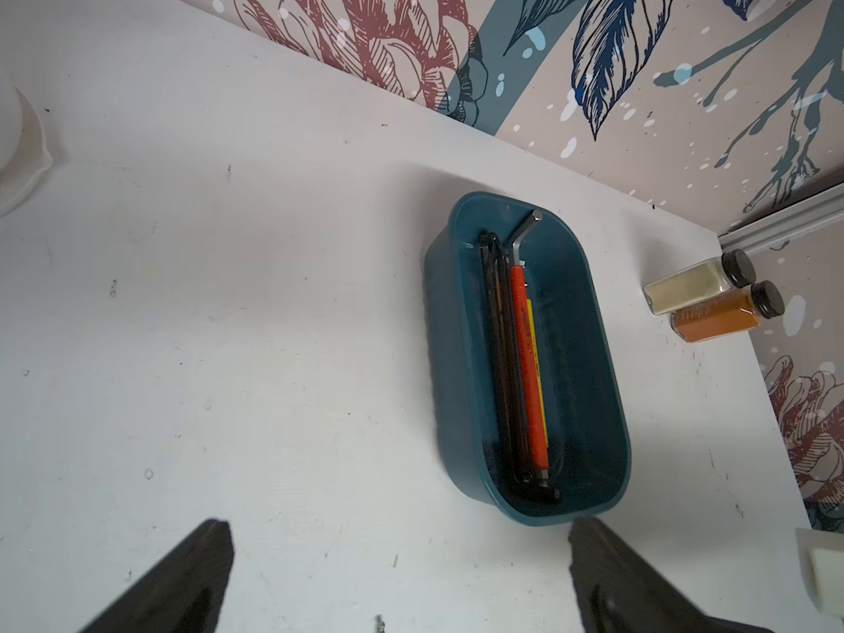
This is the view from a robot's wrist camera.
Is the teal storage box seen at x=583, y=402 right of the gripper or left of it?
right
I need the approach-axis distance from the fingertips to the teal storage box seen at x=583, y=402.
about 21.3 centimetres
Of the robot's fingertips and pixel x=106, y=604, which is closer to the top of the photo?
the robot's fingertips
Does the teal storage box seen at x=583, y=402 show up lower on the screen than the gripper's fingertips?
no
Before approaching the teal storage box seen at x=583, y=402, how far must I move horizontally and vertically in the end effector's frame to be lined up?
16.8 centimetres right, 12.9 centimetres down
